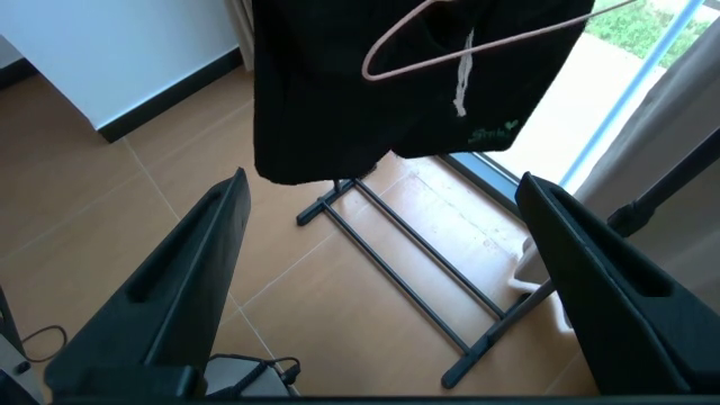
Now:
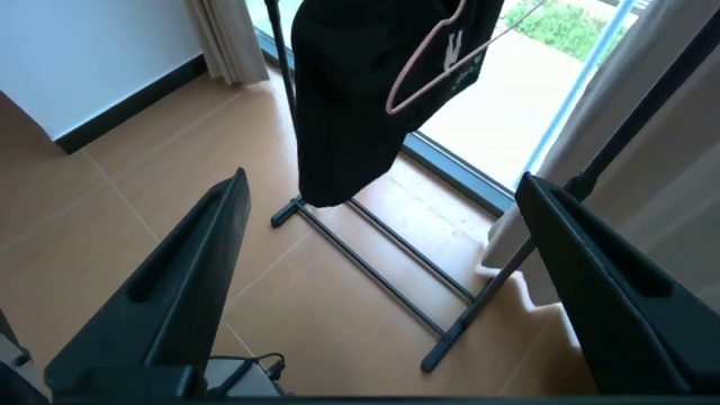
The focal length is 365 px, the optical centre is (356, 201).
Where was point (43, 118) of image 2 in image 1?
[87, 108]
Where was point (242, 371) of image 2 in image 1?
[256, 374]
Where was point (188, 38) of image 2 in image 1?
[226, 33]
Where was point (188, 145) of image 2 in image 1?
[220, 138]
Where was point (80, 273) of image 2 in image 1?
[113, 259]
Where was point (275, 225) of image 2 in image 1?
[300, 223]
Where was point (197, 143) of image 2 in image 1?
[229, 136]
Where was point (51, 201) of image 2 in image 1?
[91, 188]
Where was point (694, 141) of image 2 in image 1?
out of view
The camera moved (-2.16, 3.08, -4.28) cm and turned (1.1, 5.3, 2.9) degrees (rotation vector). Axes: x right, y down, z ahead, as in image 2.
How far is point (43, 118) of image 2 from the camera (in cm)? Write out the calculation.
In image 1: (87, 108)
Lens distortion: small
Without the rotation = (87, 108) rotated by (-1.1, -5.3, -2.9) degrees = (28, 124)
Parallax in x = 28 - 43 = -15 px
Pixels from centre = 28 - 356 = -328 px
Depth = (focal length * move right - pixels from centre * move ahead) / parallax = (365 * (-2.16) - (-328) * (-4.28)) / (-15) = (-788.4 - 1403.84) / (-15) = -2192.24 / (-15) = 146.1 cm
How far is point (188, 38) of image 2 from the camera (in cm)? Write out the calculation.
In image 1: (226, 33)
Lens distortion: small
Without the rotation = (226, 33) rotated by (-1.1, -5.3, -2.9) degrees = (179, 43)
Parallax in x = 179 - 188 = -9 px, too small to triangulate
Depth by eye ≈ 171.2 cm
